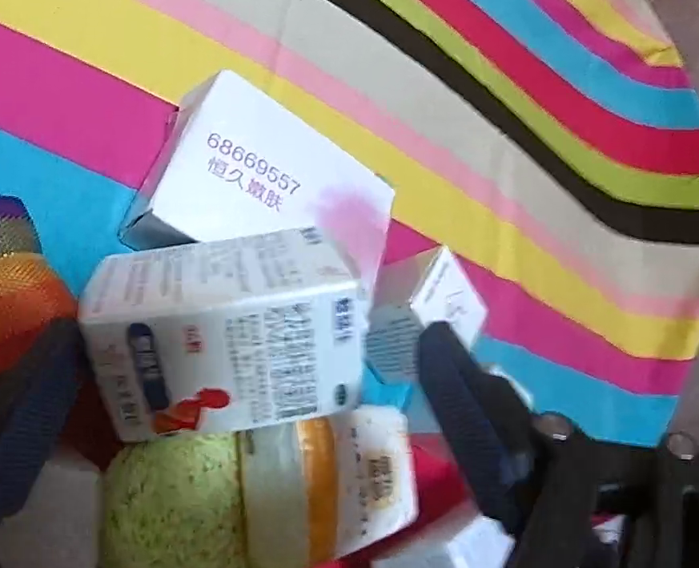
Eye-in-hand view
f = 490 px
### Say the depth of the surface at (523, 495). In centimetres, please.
7.6

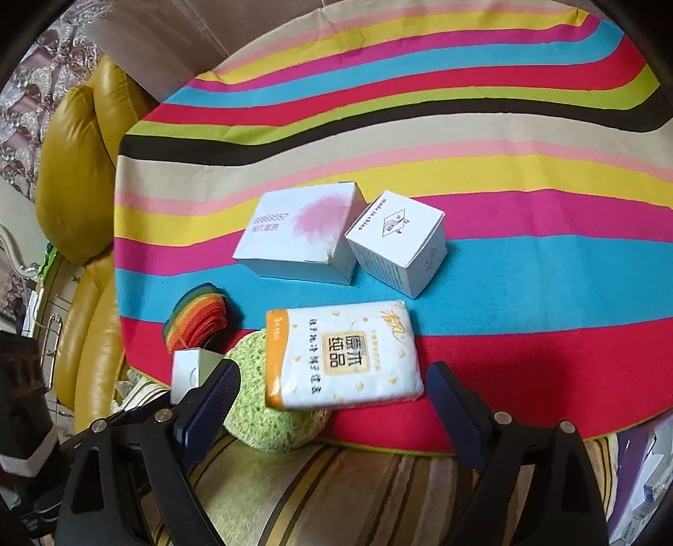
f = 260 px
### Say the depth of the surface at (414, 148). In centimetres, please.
20.7

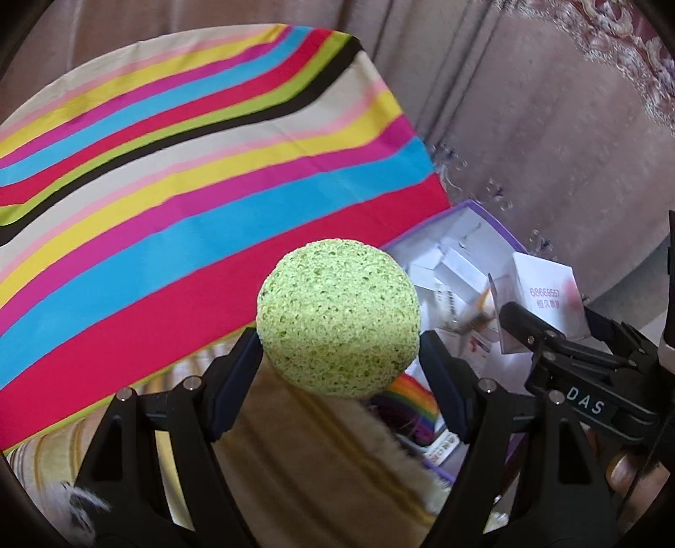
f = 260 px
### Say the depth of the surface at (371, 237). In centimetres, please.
26.6

